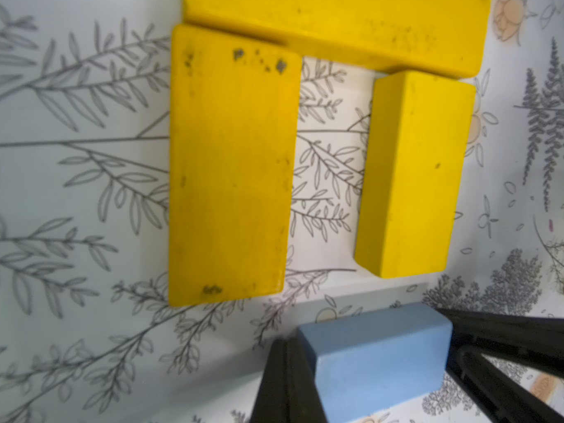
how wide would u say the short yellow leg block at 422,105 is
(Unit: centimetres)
Around 3 cm, I'd say.
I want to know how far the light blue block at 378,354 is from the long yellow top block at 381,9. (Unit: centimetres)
~10 cm
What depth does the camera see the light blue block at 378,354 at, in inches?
4 in or so.
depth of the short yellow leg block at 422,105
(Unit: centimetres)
Close to 8 cm.
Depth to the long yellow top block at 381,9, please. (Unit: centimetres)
About 7 cm.
